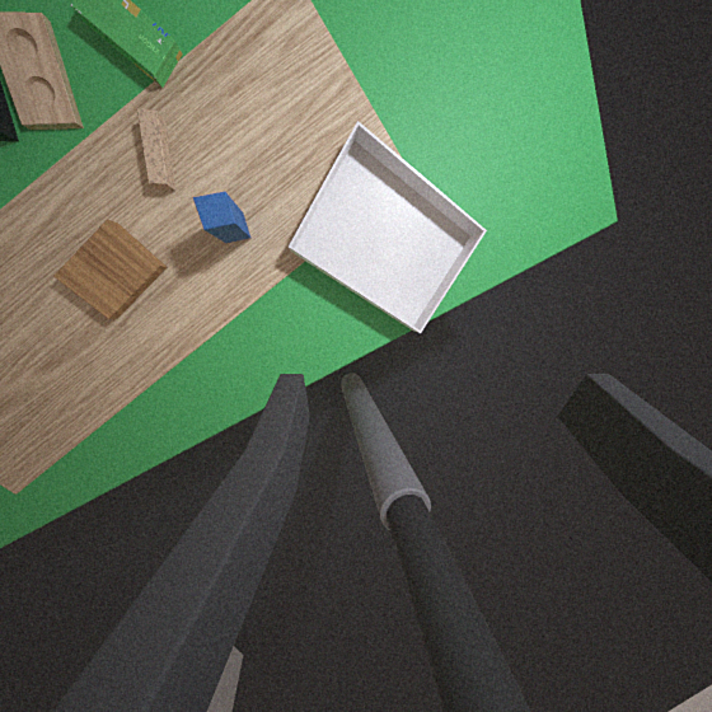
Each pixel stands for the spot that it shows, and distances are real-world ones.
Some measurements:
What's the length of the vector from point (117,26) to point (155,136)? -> 0.094 m.
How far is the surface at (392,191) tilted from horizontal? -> 0 deg.
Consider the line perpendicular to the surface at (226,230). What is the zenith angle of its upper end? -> 89 deg.
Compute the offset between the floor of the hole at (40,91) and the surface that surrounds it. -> 0.005 m.
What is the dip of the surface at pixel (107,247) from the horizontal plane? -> 0 deg.
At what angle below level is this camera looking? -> 74 deg.
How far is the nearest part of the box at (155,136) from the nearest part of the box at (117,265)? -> 0.060 m.
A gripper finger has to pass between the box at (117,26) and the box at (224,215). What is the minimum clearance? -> 0.134 m.
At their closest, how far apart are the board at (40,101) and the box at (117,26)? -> 0.032 m.
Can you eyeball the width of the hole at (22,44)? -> 0.025 m.
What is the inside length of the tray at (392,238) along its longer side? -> 0.197 m.
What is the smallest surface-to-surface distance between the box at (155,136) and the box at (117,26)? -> 0.031 m.
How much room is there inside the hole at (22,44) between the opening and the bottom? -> 0.006 m.
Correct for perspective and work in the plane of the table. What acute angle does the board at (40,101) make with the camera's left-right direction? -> 83 deg.
